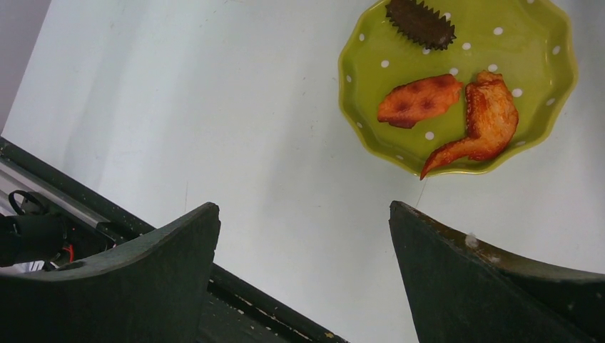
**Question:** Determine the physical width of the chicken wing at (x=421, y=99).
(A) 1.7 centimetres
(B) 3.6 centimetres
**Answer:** (B) 3.6 centimetres

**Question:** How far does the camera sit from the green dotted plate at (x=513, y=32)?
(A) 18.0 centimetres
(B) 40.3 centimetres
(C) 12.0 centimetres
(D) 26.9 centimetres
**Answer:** (D) 26.9 centimetres

